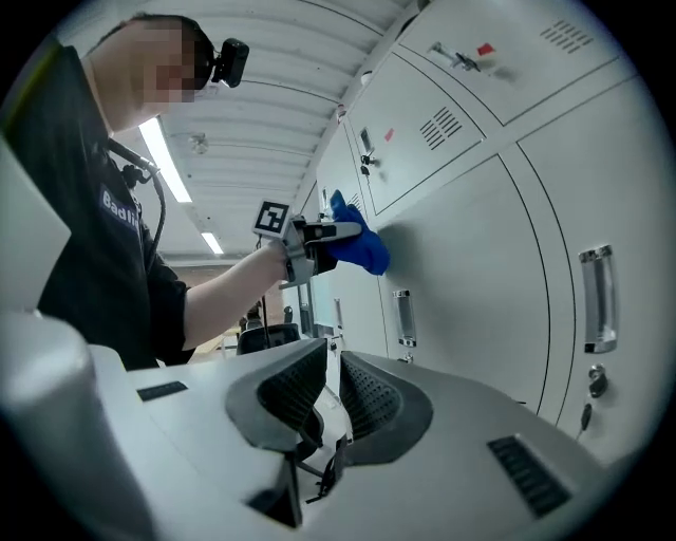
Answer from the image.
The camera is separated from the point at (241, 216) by two hundred sixty-nine centimetres.
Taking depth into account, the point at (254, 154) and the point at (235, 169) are thirty-seven centimetres apart.
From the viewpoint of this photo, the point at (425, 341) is twenty-five centimetres away.
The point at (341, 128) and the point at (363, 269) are fifty-five centimetres apart.
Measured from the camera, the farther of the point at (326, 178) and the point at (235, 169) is the point at (235, 169).
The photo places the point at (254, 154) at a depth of one hundred sixty-five centimetres.
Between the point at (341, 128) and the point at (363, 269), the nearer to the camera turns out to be the point at (363, 269).
